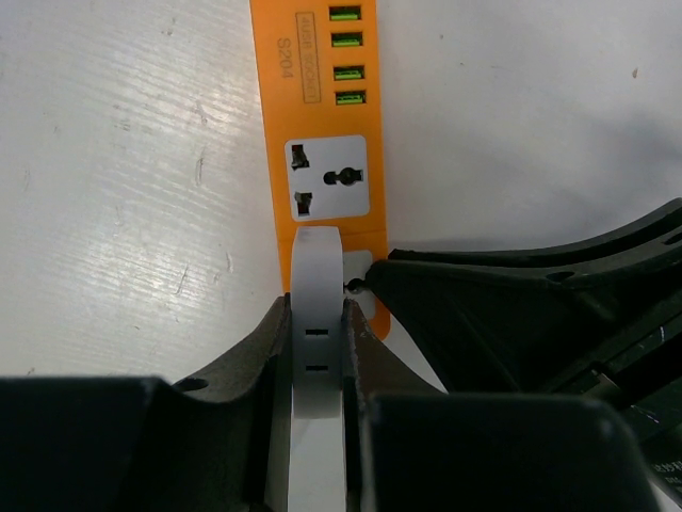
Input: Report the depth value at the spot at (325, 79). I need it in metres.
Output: roughly 0.165 meters
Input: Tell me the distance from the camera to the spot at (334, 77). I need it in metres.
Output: roughly 0.165 meters
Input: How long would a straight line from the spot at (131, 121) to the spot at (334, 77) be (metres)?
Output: roughly 0.094 meters
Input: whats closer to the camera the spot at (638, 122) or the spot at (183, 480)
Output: the spot at (183, 480)
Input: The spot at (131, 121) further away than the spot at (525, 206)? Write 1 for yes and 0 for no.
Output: 0
